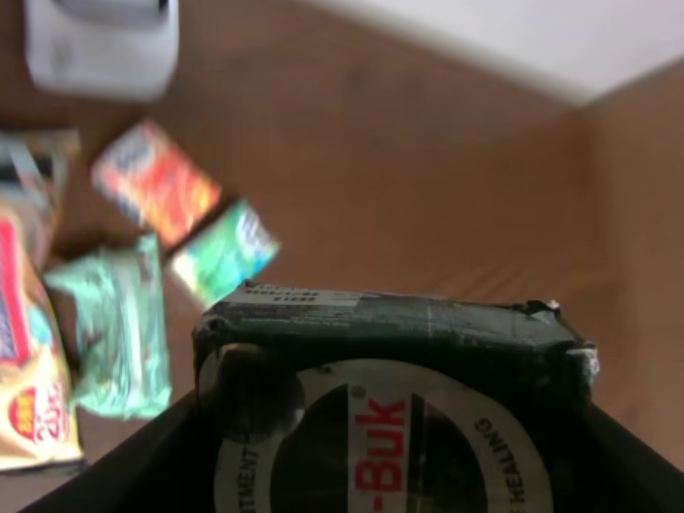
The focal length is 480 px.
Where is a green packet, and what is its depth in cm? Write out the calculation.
Pixel: (110, 281)
Endpoints: (100, 251), (115, 416)
Apparent span = sqrt((115 - 100)**2 + (416 - 251)**2) = 166 px
True span ~ 10.4 cm
Distance = focal length * true span / apparent span = 480 * 10.4 / 166 = 30.1 cm
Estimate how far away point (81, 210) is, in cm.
33.5
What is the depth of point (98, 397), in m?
0.29
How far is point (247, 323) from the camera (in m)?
0.07
